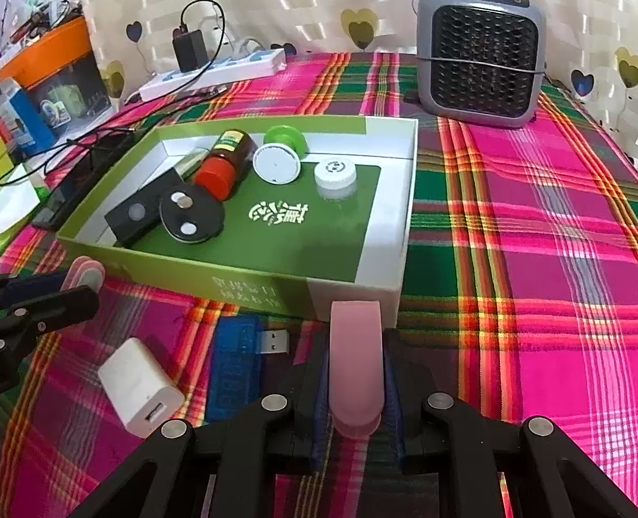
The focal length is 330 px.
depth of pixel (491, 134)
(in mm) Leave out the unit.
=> 257
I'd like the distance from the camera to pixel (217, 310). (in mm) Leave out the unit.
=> 172
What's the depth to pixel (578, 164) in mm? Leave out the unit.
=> 217
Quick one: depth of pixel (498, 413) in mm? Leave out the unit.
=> 115
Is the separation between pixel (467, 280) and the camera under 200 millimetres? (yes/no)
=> Yes.
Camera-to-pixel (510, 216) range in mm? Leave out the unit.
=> 185
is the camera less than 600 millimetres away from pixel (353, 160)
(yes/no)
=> Yes.
